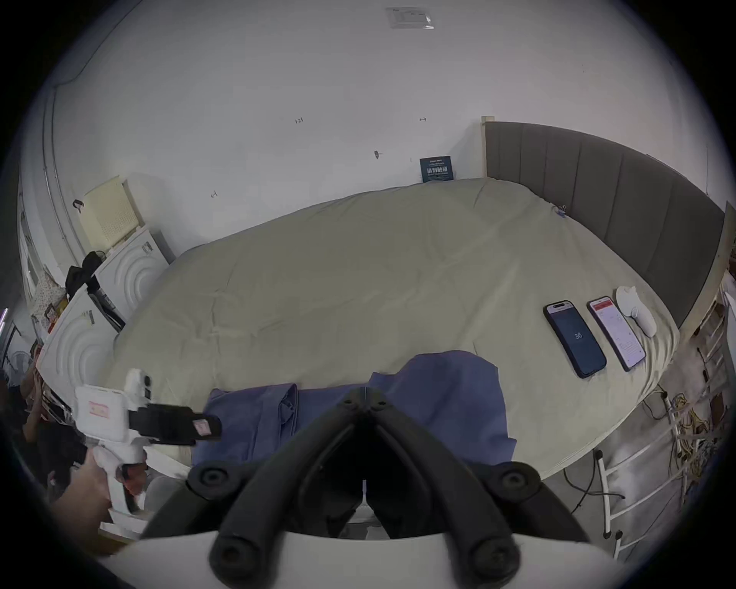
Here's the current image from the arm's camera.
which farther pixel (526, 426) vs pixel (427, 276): Pixel (427, 276).
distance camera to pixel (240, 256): 74.7 centimetres.
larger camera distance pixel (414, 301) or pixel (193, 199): Pixel (193, 199).
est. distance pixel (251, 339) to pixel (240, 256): 49.3 centimetres.
